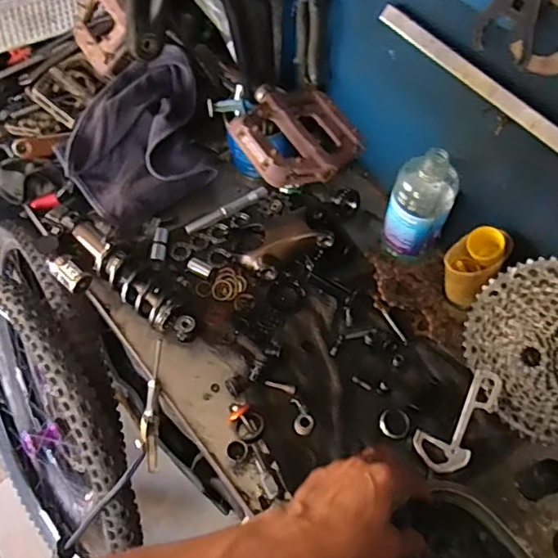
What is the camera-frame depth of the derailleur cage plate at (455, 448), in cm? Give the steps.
Edges: (502, 383), (423, 462)
True span across the view ≈ 12.6 cm
Span in pixels = sqrt((502 - 423)^2 + (462 - 383)^2) = 112 px
Focal length ≈ 540 px
Distance = focal length * true span / span in pixels = 540 * 12.6 / 112 = 60.8 cm
